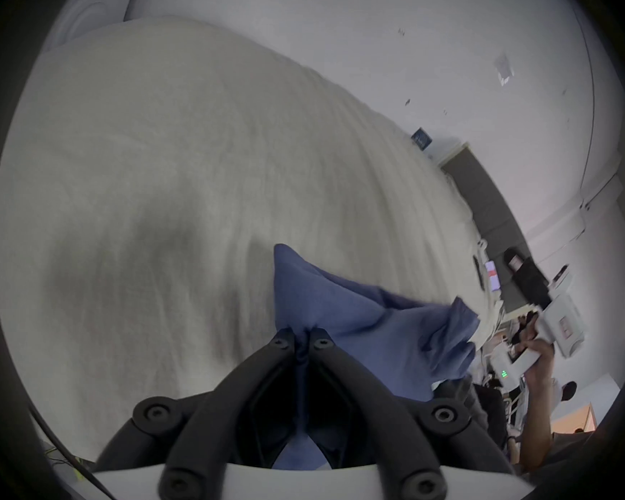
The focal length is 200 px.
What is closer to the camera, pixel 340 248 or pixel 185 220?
pixel 185 220

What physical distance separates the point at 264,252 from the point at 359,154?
31.7cm

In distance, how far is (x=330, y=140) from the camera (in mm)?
328

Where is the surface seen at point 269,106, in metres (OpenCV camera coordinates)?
(-0.067, -0.230, 0.269)

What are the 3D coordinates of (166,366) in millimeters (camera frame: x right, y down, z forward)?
(-88, 73, 90)

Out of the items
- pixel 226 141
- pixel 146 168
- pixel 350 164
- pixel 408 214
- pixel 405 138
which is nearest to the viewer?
pixel 146 168

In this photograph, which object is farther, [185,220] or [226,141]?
[226,141]

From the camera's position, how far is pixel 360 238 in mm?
255

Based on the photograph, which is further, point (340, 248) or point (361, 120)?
point (361, 120)

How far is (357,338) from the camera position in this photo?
16.7 centimetres

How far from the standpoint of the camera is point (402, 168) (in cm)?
54.6

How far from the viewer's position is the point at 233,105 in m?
0.220

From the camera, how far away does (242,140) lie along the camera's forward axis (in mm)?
202

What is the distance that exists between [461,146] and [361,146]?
135.5 cm

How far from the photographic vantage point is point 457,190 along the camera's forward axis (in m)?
1.072

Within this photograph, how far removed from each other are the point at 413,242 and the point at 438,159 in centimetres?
143.7

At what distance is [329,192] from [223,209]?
143mm

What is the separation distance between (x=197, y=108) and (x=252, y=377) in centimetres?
27.4

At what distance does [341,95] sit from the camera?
61.9 cm

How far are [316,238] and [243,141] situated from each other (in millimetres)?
140

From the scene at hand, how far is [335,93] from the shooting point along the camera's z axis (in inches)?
23.16

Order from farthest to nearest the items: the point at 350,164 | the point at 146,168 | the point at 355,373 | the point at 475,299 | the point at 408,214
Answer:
the point at 475,299, the point at 408,214, the point at 350,164, the point at 146,168, the point at 355,373

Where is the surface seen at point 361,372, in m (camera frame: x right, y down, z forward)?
(0.019, 0.047, 0.069)
